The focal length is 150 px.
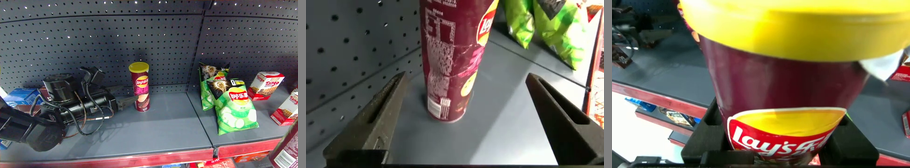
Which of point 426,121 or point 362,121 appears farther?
point 426,121

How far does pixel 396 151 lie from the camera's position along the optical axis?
18.6cm

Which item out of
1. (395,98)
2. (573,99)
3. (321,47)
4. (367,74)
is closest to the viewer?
(395,98)

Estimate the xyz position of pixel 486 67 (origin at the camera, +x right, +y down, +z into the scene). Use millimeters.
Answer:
(66, -39, 310)

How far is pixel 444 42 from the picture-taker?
123 millimetres

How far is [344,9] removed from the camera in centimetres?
13.6

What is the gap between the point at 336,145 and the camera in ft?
0.212

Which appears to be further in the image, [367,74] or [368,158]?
[367,74]

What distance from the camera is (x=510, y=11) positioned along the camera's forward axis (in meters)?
0.347

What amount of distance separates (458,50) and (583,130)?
93 millimetres

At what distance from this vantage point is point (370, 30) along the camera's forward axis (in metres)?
0.167

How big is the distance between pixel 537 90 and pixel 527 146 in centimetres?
14.5

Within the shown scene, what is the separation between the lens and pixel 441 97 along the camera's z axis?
0.581ft

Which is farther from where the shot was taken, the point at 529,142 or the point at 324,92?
the point at 529,142

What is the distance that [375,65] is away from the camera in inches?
7.85

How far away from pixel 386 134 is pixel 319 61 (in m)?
0.118

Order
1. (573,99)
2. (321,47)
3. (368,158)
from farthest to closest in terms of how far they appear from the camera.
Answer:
1. (573,99)
2. (321,47)
3. (368,158)

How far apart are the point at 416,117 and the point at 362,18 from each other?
13.6 centimetres

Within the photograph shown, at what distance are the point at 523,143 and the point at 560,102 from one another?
150 millimetres

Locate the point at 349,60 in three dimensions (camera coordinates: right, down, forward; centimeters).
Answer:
(-11.6, -2.9, 16.7)

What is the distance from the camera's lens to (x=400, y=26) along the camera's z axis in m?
0.197

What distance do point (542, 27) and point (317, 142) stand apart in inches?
17.62

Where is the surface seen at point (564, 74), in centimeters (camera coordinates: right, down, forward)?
(25.1, -3.0, 34.4)
